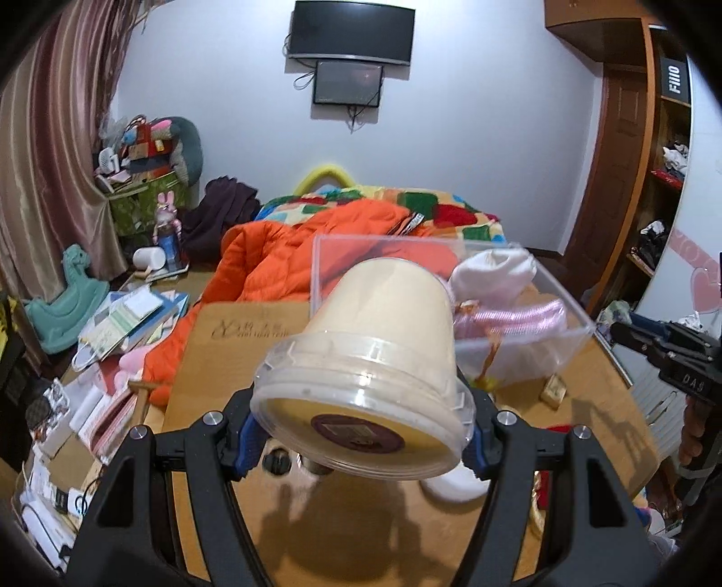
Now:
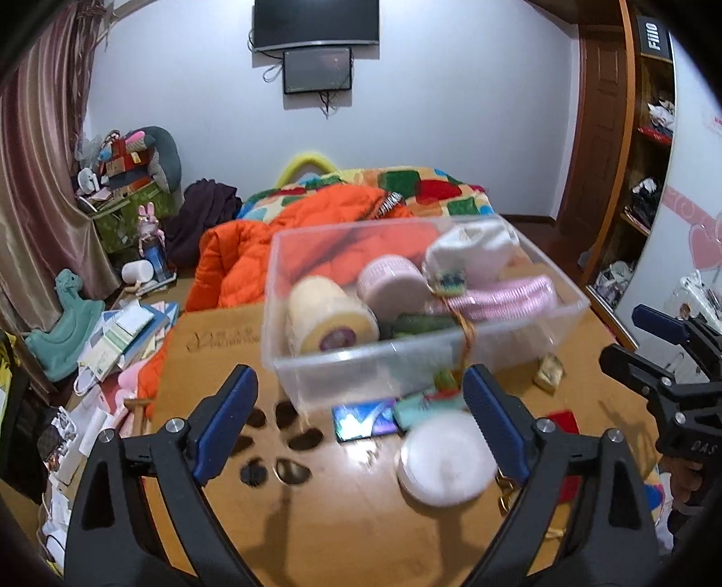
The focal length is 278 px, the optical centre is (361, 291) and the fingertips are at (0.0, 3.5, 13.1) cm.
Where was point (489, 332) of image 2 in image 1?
[506, 346]
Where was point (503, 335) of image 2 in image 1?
[517, 351]
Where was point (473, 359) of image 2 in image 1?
[493, 369]
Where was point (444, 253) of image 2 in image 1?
[470, 273]
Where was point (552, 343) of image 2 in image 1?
[558, 364]
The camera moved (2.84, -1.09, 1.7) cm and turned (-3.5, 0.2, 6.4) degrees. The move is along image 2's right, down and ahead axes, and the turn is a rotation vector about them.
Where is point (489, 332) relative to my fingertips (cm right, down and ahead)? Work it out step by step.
In image 1: (506, 346)
Lens distortion: too large to triangulate
Depth by eye: about 16.1 cm
Right of the camera: about 8.1 cm
Down from the camera: about 2.6 cm
Offset = (right, down, depth) - fingertips = (8.1, 2.6, 16.1) - (0.0, 3.5, 13.1) = (8.1, -0.9, 3.0) cm
Between the fingers? no
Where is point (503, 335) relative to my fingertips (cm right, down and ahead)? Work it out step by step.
In image 1: (517, 351)
Lens distortion: too large to triangulate
Depth by eye: about 16.9 cm
Right of the camera: about 9.7 cm
Down from the camera: about 3.0 cm
Offset = (right, down, depth) - fingertips = (9.7, 3.0, 16.9) - (0.0, 3.5, 13.1) = (9.7, -0.5, 3.8) cm
Between the fingers? no
